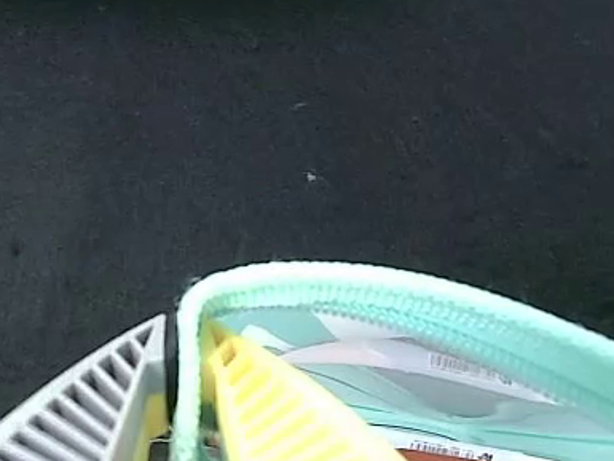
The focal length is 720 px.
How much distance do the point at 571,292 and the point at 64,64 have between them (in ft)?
0.75

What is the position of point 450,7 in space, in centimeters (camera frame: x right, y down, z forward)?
(6.3, -9.9, 33.2)

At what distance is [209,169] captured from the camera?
298 mm

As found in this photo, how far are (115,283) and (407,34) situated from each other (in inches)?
6.55

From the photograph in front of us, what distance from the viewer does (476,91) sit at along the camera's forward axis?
32.3cm

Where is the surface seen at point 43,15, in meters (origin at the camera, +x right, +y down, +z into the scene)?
(-0.115, -0.095, 0.307)

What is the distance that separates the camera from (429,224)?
0.30 meters

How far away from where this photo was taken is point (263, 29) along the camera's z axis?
0.32m

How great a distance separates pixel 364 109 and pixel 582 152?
0.302ft

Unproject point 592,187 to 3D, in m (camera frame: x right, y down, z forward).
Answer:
(0.116, -0.018, 0.316)

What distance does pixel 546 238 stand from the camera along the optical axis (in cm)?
30.7

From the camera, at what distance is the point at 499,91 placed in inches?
12.76

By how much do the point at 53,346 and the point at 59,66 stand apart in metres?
0.12

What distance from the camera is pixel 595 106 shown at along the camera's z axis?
1.073 feet

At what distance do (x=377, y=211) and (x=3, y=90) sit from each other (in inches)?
6.50

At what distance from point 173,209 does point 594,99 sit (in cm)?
18.5

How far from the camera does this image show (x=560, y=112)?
0.33 metres

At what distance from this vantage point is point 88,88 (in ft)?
0.99
